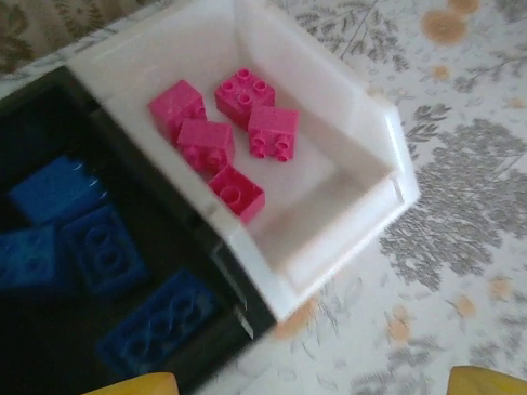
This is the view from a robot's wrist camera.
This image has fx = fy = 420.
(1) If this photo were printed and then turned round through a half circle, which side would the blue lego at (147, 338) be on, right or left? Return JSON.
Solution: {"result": "right"}
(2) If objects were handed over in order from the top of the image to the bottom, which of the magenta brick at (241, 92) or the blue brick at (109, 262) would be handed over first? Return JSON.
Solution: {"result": "the magenta brick"}
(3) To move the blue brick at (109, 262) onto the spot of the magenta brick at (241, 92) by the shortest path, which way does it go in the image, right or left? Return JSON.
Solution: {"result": "right"}
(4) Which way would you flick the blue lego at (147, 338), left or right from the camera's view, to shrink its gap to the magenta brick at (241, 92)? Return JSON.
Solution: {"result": "right"}
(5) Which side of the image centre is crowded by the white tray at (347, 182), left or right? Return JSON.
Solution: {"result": "right"}
